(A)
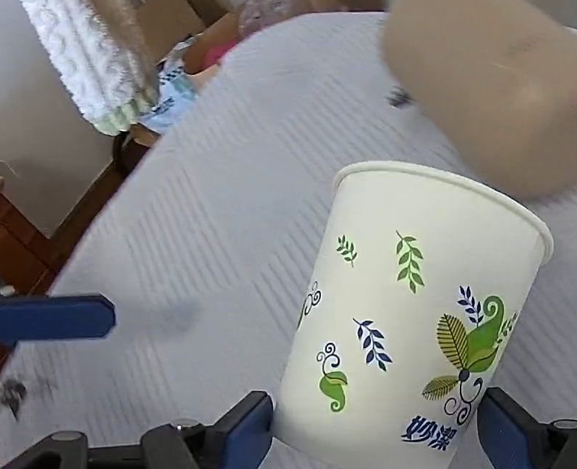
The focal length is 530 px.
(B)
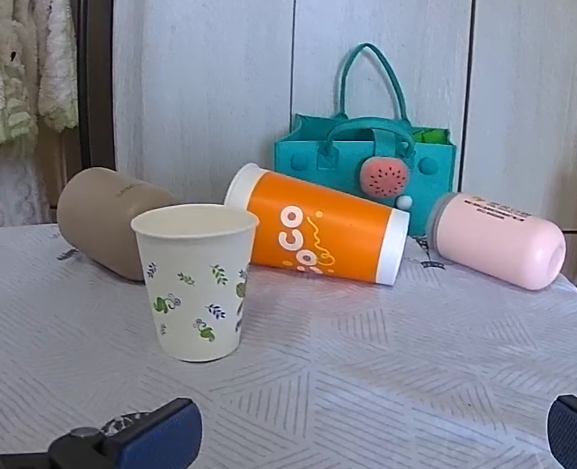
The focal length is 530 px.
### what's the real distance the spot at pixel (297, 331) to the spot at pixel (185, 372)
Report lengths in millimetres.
~80 millimetres

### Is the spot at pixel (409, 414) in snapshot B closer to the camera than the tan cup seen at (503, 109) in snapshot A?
No

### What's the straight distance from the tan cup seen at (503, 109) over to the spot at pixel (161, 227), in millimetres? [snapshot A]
~198 millimetres

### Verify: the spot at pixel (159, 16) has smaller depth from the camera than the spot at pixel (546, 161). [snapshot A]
No

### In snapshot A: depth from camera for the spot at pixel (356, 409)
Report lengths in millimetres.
~112 millimetres

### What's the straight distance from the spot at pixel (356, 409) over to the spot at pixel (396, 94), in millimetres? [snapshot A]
~229 millimetres

